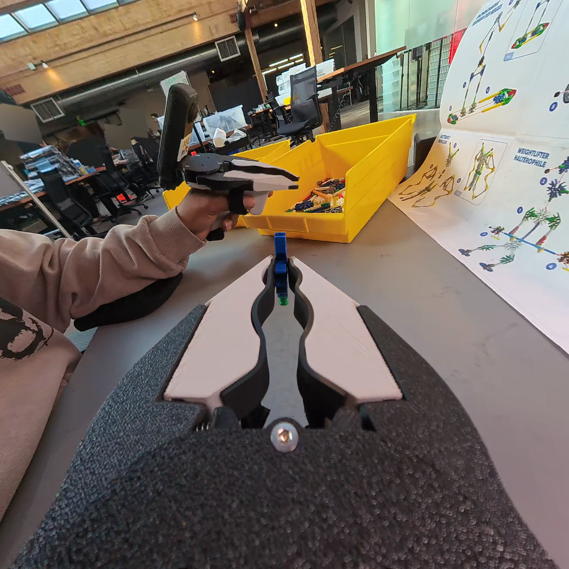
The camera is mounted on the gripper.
If I drew a straight line from the grey table seen at x=431, y=308 to the large white instruction sheet seen at x=508, y=191, how long would it be (centimeters)? Answer in a sentence.
=> They're about 16.8 centimeters apart.
How far does the blue connector seen at x=280, y=265 lie from the point of view of this shot (centimeters)? Answer in a sentence.
=> It's 13.4 centimeters away.
closer one? the beige sleeve seen at x=101, y=261 / the large white instruction sheet seen at x=508, y=191
Tell me briefly.
=> Going with the large white instruction sheet.
Need depth of the point at x=468, y=299 from the camera. I need it in centimeters. Answer in a sentence.
=> It's 22.1 centimeters away.
Estimate how far from the lens the grey table seen at x=431, y=308 is. I need it in centimeters. Tell me briefly.
=> 22.5 centimeters.
how far away is the point at x=478, y=256 from the blue connector seen at x=280, y=265
I need it in centimeters. Answer in a sentence.
=> My estimate is 24.5 centimeters.
